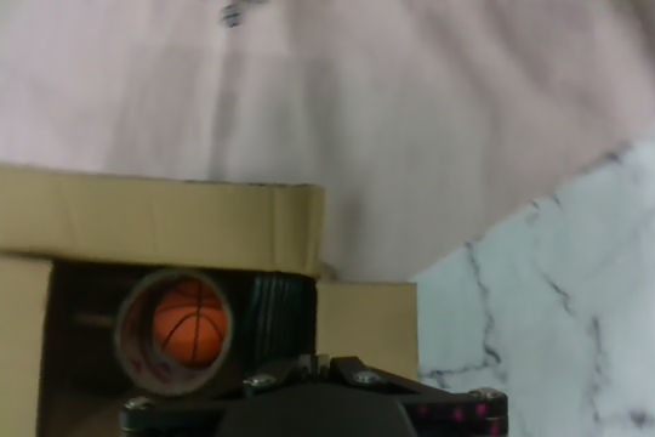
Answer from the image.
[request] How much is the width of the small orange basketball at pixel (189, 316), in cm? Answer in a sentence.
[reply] To fit around the small orange basketball at pixel (189, 316), the fingers should spread 5.5 cm.
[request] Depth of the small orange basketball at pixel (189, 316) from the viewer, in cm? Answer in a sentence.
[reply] Along the camera's viewing axis, the small orange basketball at pixel (189, 316) is 38.7 cm out.
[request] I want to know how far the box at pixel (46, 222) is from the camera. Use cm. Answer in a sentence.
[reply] From the lens, the box at pixel (46, 222) is about 29.5 cm away.
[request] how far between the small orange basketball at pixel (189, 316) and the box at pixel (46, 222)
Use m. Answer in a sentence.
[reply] The actual distance between the small orange basketball at pixel (189, 316) and the box at pixel (46, 222) is close to 0.126 m.
